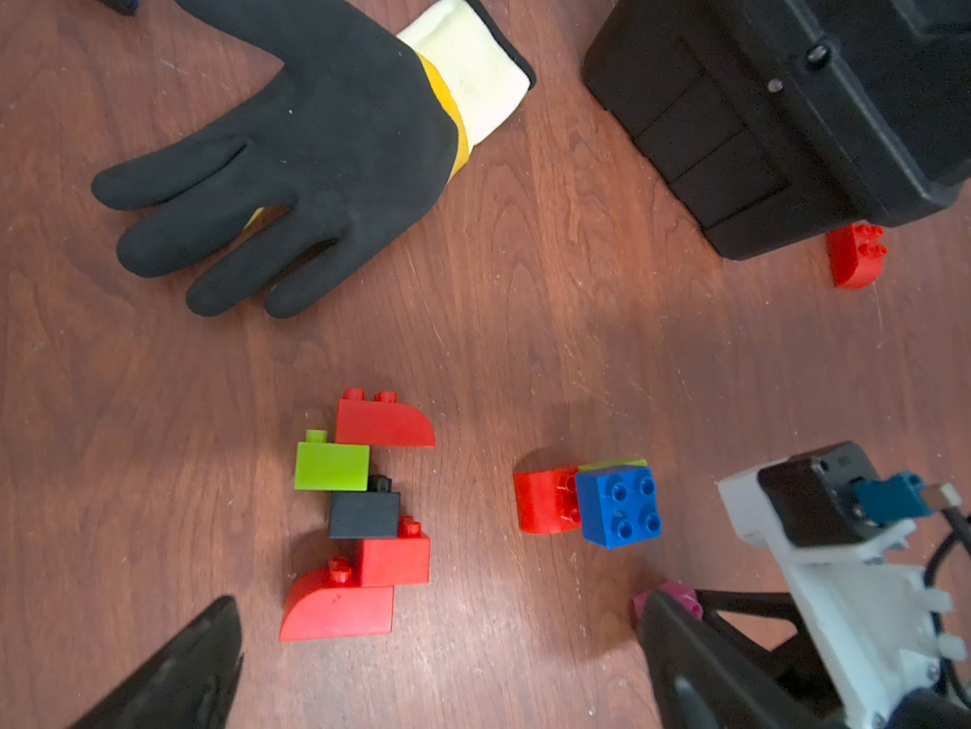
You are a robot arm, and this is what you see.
* **fingertips to the single red brick at pixel (854, 254):** 34.4 centimetres to the right, then 1.8 centimetres up, then 28.5 centimetres forward
* **left/right shift for the curved red brick at pixel (386, 426):** 2.8 centimetres to the left
* **fingertip-to-lime green brick at pixel (331, 467) lateral offset:** 5.1 centimetres to the left
* **finger-to-black brick at pixel (363, 515) gap:** 9.7 centimetres
* **the lime green brick at pixel (331, 467) forward distance from tips along the approach axis:** 8.3 centimetres
* **side shift to align with the blue brick at pixel (619, 506):** 8.2 centimetres to the right
* **the blue brick at pixel (619, 506) distance along gripper axis:** 8.4 centimetres
